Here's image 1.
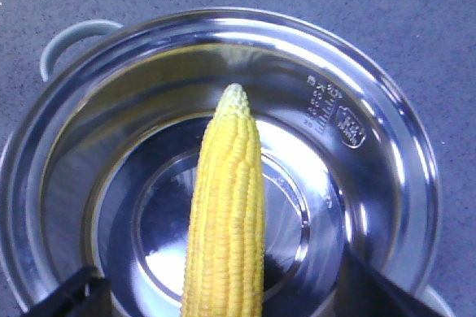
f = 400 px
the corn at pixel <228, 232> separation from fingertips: 108 mm.
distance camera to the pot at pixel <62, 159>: 246 mm.
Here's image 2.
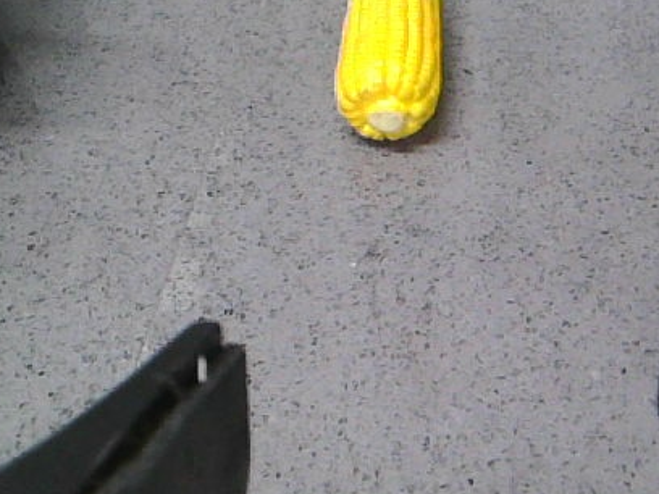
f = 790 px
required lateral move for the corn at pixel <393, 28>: Left.
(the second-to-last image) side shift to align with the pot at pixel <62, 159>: 96 mm to the left.
